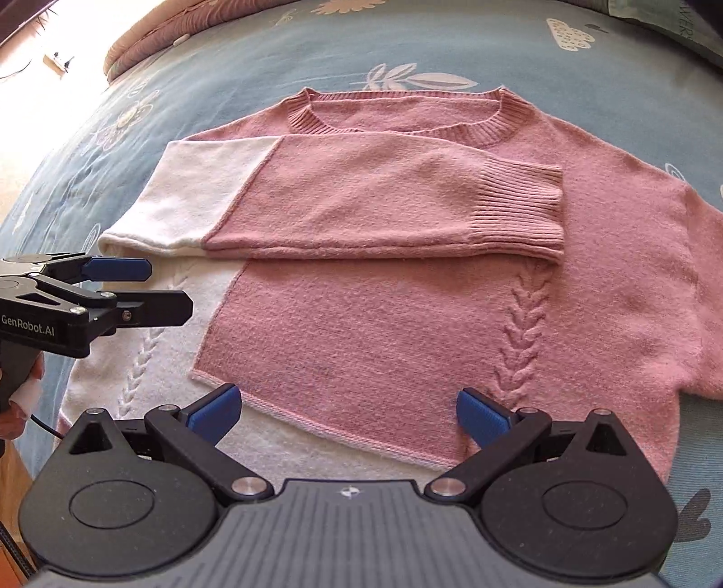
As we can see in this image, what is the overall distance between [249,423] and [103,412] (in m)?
0.102

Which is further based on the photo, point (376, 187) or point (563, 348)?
point (376, 187)

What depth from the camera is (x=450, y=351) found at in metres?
0.159

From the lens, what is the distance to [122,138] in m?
0.422

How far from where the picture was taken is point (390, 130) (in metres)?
0.236

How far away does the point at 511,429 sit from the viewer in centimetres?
7.7

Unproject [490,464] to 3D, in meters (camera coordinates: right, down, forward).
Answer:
(0.031, 0.033, 0.063)

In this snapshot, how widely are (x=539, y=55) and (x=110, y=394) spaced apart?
0.528m

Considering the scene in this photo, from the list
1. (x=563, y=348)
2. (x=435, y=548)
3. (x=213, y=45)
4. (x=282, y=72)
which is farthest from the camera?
(x=213, y=45)

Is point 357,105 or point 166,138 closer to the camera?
point 357,105

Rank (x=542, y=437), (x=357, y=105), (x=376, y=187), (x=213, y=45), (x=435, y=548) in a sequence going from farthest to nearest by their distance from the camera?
1. (x=213, y=45)
2. (x=357, y=105)
3. (x=376, y=187)
4. (x=542, y=437)
5. (x=435, y=548)

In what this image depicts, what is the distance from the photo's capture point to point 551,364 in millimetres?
141

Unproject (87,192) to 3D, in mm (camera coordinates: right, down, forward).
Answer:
(-400, -180, 375)

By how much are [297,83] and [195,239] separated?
0.771ft

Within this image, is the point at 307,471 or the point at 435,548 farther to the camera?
the point at 307,471

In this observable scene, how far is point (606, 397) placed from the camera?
0.410ft

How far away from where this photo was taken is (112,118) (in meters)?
0.512

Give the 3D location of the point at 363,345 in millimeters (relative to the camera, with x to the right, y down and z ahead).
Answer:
(7, 18, 171)

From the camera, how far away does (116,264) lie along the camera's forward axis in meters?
0.211

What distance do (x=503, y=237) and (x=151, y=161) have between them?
39.9 cm

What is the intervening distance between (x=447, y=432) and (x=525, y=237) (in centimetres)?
10.7

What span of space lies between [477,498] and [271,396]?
135 millimetres

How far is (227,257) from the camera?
8.60 inches
